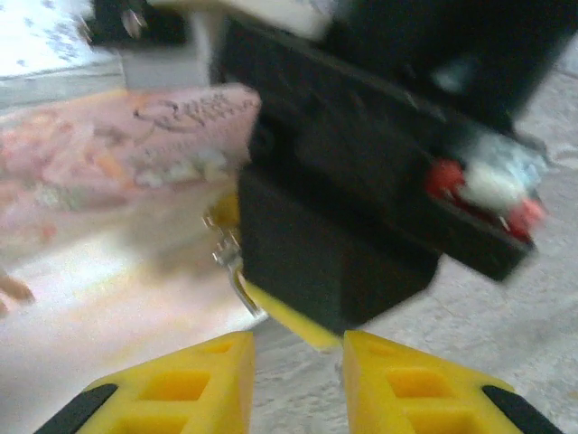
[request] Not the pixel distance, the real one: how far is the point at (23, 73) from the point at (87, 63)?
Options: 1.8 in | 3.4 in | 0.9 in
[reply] 3.4 in
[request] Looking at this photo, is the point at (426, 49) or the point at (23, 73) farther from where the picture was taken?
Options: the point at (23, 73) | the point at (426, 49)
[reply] the point at (23, 73)
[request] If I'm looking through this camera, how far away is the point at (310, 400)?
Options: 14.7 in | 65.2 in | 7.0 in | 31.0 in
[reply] 7.0 in
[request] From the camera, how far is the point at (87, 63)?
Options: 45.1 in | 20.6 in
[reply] 20.6 in
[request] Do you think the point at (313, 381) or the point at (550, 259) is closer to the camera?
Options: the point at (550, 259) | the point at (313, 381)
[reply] the point at (313, 381)
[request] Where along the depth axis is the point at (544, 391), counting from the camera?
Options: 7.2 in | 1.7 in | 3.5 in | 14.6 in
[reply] 7.2 in
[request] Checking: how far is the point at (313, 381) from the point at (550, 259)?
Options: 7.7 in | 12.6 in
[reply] 7.7 in
